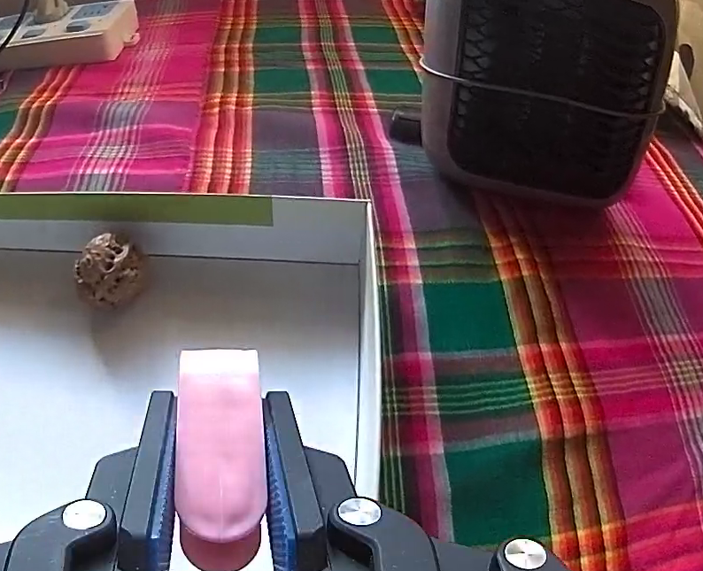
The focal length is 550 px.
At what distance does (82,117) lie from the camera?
0.962 feet

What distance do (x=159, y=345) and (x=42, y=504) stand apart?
0.244ft

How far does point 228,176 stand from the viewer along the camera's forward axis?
0.874ft

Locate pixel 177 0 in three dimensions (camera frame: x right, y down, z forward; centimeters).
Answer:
(-15.0, -26.8, 44.0)

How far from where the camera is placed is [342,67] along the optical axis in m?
0.357

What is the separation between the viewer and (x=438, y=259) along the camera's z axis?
23.9 centimetres

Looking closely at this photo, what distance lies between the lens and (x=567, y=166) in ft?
0.794

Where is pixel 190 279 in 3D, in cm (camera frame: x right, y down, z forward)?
(-6.6, -0.2, 21.7)

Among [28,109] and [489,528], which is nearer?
[489,528]

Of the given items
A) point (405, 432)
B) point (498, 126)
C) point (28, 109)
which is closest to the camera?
point (405, 432)

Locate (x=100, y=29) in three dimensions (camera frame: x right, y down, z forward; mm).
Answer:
(-177, -192, 340)

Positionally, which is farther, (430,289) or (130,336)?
(430,289)

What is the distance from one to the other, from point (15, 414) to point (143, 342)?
0.057 metres

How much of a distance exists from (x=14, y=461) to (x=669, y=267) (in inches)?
12.10

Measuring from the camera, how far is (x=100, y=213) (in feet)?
0.676

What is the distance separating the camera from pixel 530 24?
7.93 inches

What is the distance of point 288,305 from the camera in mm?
213

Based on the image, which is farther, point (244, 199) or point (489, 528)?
point (244, 199)

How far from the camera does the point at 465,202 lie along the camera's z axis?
26.4 cm

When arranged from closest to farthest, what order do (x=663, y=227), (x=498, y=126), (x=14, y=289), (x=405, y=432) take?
(x=405, y=432), (x=14, y=289), (x=498, y=126), (x=663, y=227)

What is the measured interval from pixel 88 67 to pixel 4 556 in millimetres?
378

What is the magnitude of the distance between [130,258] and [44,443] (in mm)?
77

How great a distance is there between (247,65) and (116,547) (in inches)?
13.55
